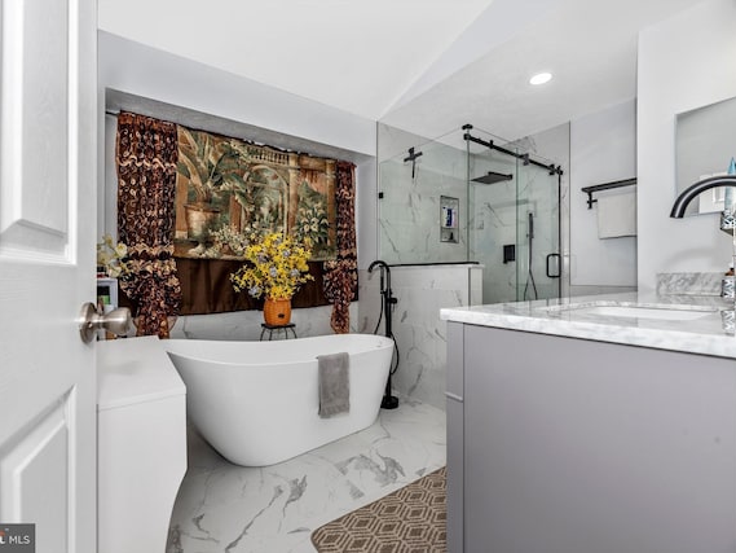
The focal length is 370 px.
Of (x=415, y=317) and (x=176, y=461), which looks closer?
(x=176, y=461)

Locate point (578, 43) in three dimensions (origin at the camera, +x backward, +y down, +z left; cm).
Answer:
(-217, -134, -121)

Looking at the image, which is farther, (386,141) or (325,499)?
(386,141)

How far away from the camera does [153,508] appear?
111 centimetres

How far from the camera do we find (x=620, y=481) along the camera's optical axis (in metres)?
0.77

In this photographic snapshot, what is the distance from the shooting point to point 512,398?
949 millimetres

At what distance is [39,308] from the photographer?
0.44 metres

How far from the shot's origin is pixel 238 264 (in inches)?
116

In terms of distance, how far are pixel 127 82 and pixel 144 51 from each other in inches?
8.8

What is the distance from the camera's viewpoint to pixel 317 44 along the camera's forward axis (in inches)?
98.2

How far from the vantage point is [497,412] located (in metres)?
0.98

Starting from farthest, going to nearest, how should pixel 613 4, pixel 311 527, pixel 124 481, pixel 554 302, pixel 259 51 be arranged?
pixel 259 51 → pixel 613 4 → pixel 311 527 → pixel 554 302 → pixel 124 481

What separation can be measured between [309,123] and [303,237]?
928mm

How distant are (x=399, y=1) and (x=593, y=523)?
2.65m

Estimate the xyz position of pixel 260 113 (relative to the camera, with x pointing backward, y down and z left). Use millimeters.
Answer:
(-2709, -1191, 788)

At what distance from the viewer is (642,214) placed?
2081 mm

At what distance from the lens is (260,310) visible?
122 inches

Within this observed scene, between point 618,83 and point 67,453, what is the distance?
3437mm

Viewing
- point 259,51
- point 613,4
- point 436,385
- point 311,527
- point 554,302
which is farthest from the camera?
point 436,385

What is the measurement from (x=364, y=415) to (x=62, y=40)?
7.83ft

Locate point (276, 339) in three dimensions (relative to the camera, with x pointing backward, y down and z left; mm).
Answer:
(-3044, 520, 757)

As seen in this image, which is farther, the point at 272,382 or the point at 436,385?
the point at 436,385

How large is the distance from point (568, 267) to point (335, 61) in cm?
255
